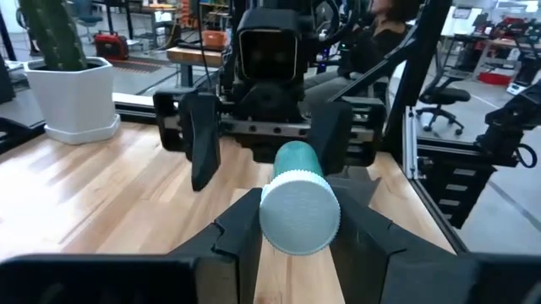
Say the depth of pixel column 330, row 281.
About 31.2 centimeters

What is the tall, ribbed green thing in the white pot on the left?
A cactus

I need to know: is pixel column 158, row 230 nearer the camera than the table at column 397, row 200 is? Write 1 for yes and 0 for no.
1

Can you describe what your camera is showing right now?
My black gripper holds a green cylinder with a white end over a wooden tabletop, with another black robot gripper facing it, a potted cactus on the left and a workshop behind.

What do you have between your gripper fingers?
A green cylinder with a white end

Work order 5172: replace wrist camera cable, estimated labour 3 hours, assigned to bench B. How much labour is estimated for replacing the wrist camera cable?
The estimated labour is 3 hours.

